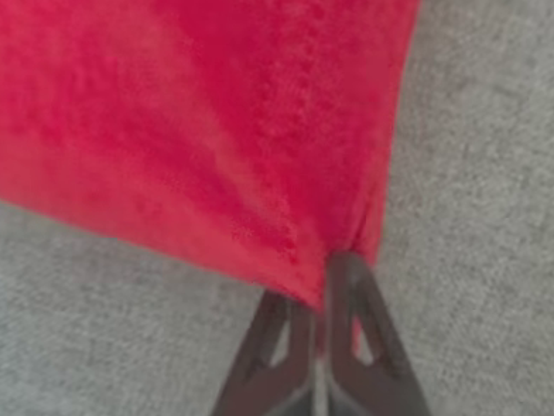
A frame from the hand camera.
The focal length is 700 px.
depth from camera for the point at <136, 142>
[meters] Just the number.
0.099
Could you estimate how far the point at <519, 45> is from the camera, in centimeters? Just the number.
9.2
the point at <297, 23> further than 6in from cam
No.
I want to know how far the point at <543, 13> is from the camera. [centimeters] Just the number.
9.2
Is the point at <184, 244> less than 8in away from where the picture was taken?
Yes.
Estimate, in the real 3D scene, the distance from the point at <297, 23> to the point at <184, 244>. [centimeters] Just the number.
3.5
